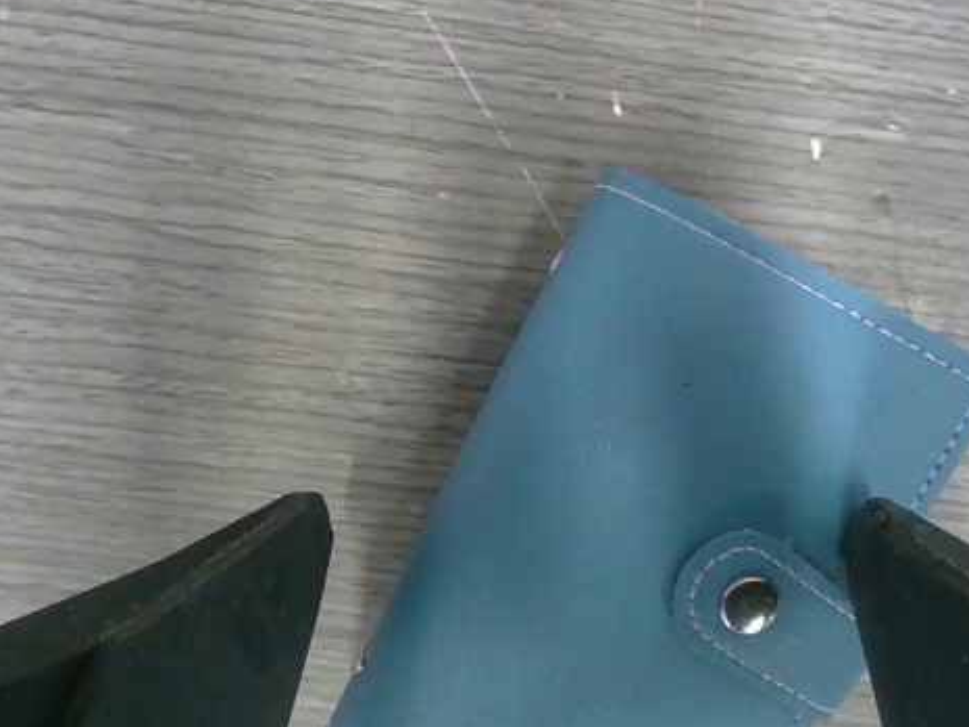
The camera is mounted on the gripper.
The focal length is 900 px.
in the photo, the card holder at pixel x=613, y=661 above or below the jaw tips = below
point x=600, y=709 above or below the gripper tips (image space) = below
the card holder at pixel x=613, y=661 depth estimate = 0.14 metres
